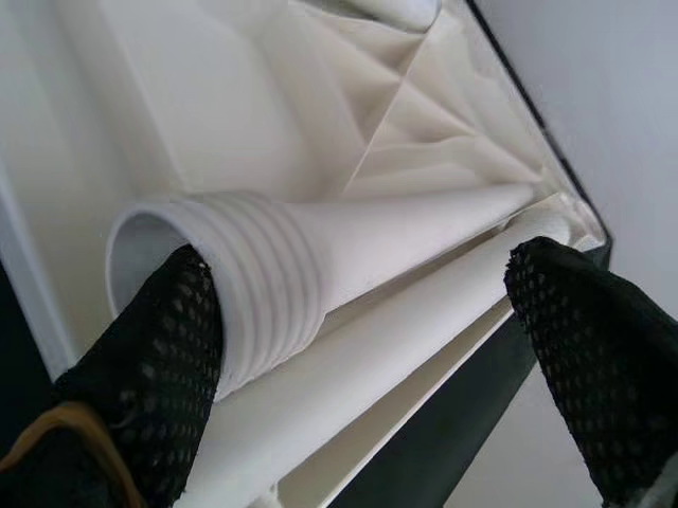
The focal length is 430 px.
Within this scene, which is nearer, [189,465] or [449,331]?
[189,465]

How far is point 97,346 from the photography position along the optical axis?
6.1cm

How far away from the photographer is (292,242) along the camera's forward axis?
95 millimetres

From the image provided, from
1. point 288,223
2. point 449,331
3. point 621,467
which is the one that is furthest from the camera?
point 449,331

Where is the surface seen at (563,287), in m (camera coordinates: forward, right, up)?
(0.079, 0.041, -0.007)

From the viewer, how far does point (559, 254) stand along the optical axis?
3.40 inches

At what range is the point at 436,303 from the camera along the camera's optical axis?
0.161 metres

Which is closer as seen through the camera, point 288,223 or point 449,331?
point 288,223

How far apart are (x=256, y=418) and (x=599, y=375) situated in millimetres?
66

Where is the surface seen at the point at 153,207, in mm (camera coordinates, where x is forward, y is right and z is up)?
(82, -35, 8)

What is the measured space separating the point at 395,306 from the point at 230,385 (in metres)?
0.071

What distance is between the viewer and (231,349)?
0.082 m

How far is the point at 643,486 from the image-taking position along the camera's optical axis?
6.0 centimetres

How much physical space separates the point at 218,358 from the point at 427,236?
10.9 cm

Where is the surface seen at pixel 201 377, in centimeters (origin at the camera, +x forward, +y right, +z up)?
(7.3, -2.3, -2.1)

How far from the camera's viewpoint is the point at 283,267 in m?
0.090

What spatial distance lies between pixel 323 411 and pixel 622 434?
0.205ft

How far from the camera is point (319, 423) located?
104 mm

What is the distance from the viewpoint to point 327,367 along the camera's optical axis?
0.111 m

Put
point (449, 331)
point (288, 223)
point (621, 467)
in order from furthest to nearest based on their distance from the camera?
point (449, 331) > point (288, 223) > point (621, 467)

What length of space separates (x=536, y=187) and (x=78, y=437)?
12.82 inches

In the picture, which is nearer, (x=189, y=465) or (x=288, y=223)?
(x=189, y=465)
